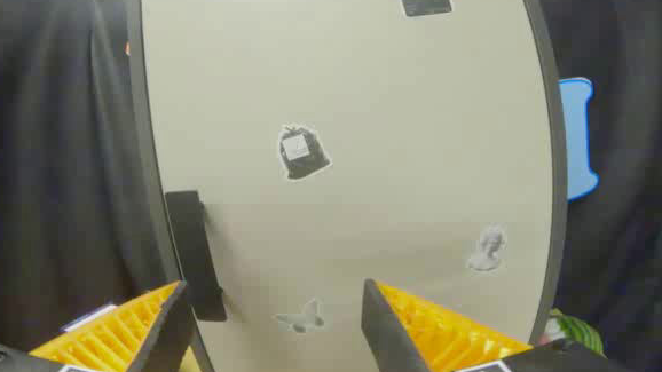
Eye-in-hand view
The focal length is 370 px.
Give me the depth of the shoe cabinet door located at (347, 144).
=> 29.3 centimetres
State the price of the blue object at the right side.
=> Can't tell from the photo
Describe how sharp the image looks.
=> The image is somewhat soft and blurry, with little fine detail.
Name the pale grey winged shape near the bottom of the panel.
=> A butterfly sticker
